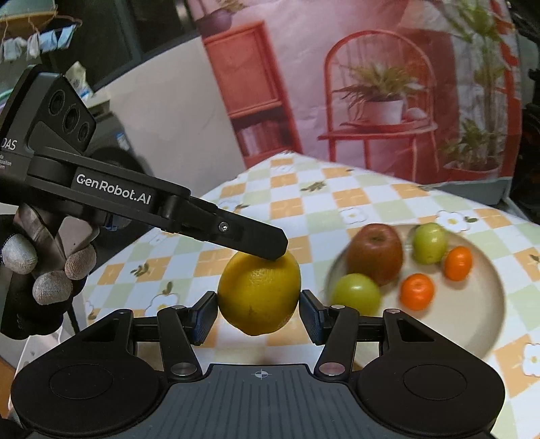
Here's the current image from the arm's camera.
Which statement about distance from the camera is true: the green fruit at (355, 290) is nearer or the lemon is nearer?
The lemon is nearer.
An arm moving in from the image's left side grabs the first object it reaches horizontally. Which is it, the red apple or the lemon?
The lemon.
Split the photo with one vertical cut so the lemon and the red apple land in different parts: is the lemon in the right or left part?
Left.
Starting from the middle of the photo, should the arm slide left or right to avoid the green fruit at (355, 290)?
Left.
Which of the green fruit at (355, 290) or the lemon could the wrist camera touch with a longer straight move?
The green fruit.
